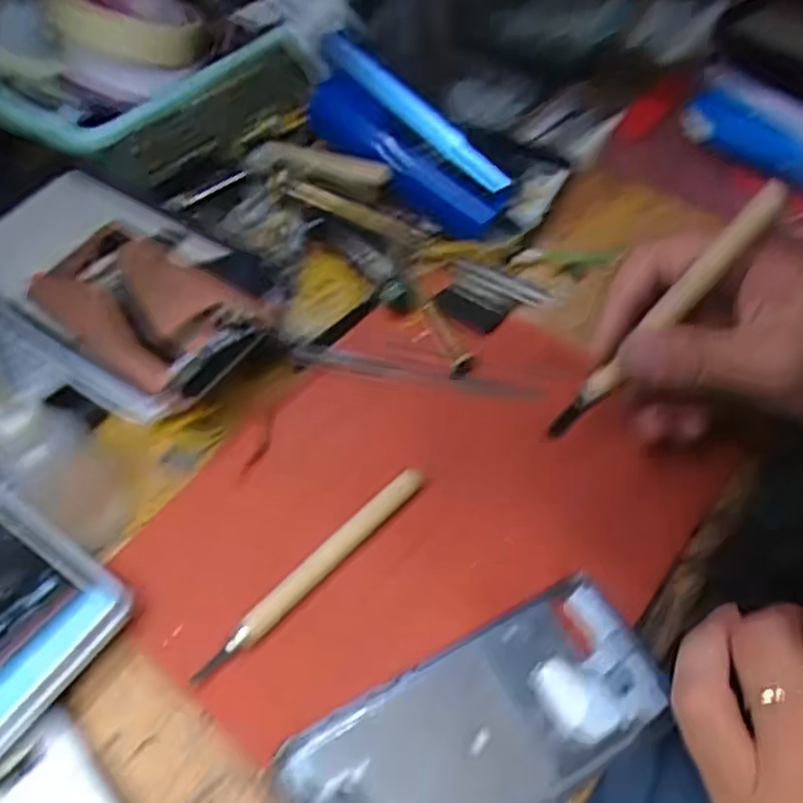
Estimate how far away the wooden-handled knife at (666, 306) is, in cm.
28.3
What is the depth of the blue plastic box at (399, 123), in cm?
42.3
